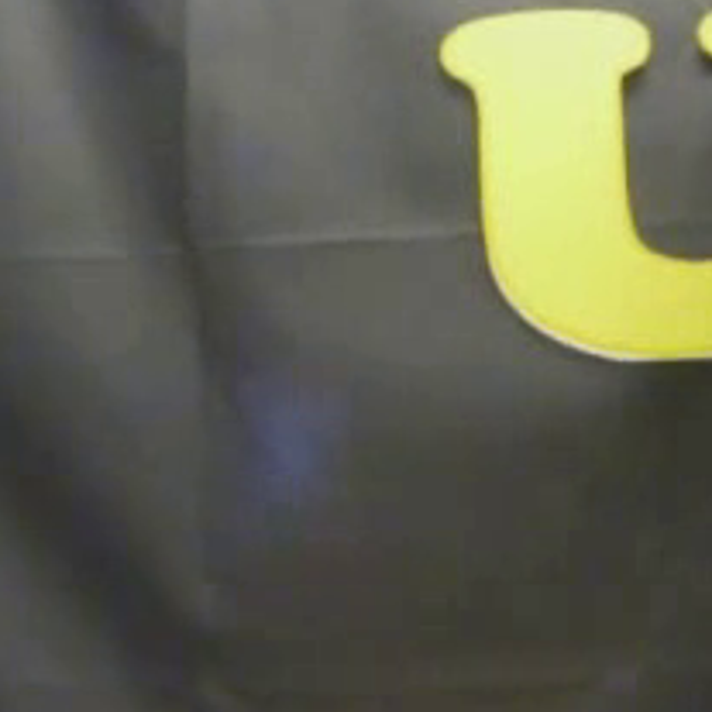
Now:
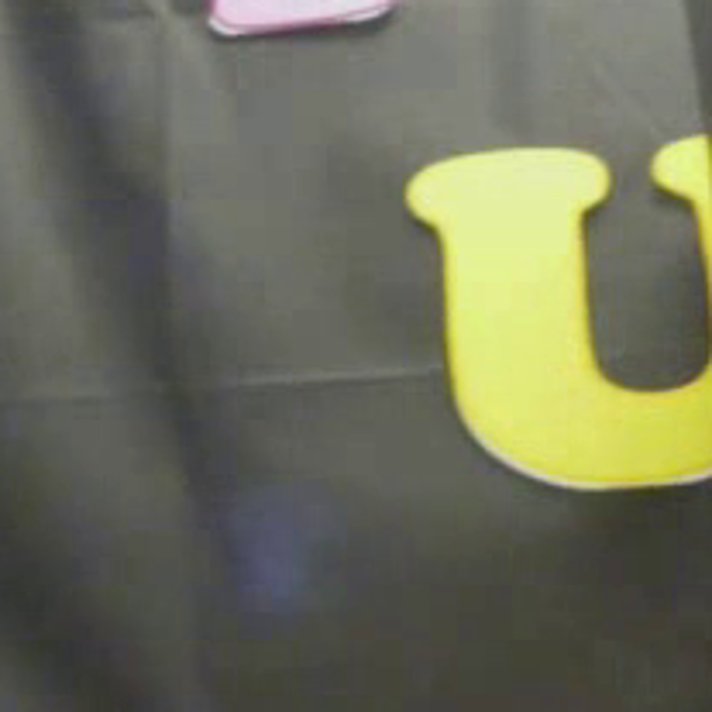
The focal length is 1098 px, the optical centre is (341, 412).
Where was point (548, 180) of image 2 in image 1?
[588, 42]
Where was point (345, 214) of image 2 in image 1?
[373, 74]
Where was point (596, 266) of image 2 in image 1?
[638, 131]
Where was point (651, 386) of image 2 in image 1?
[696, 255]
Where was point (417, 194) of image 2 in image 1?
[450, 53]
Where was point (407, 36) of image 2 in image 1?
out of view
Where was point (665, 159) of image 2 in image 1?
out of view
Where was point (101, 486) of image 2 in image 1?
[111, 351]
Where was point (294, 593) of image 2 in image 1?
[308, 463]
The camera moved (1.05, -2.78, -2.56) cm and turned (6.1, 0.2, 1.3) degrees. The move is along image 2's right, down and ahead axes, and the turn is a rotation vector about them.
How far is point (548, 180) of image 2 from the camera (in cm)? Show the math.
In image 1: (588, 42)
Lens distortion: too large to triangulate
Depth by eye ≈ 87.1 cm
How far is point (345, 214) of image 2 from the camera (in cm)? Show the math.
In image 1: (373, 74)
Lens distortion: too large to triangulate
Depth by eye ≈ 90.2 cm
